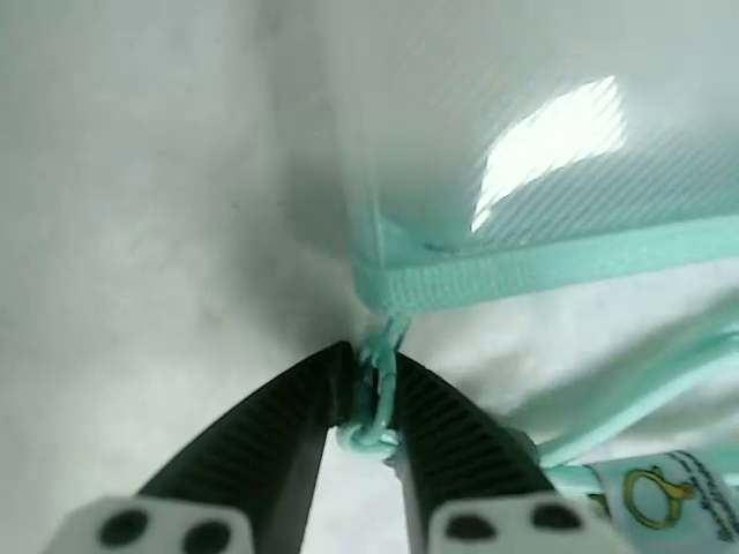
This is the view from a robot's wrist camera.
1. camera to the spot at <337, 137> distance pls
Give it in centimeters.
10 centimeters
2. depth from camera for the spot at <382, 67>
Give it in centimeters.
10 centimeters
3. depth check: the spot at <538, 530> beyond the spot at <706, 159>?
No
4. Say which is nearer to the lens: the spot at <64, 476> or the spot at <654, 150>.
The spot at <654, 150>
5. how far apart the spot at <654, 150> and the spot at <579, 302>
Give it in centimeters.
4 centimeters
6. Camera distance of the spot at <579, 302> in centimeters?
12 centimeters
